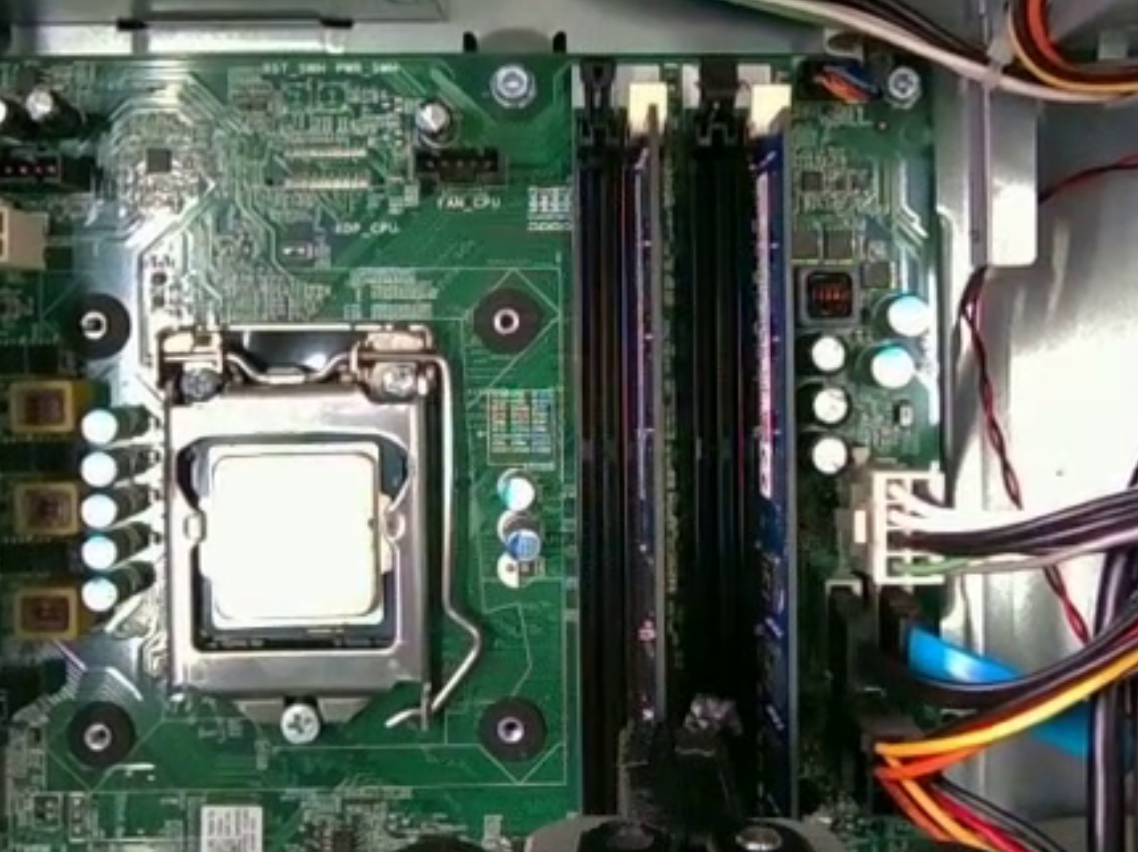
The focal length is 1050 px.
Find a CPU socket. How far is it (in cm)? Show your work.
Position in the image: (308, 485)
Edge pixels: (304, 329), (304, 697)
Apparent span = 697 − 329 = 368 px
Actual span ≈ 6.6 cm
Depth = focal length × actual span ÷ apparent span = 1050 × 6.6 ÷ 368 = 18.8 cm
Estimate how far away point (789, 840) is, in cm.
11.1
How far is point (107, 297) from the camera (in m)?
0.190
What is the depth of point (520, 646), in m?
0.193
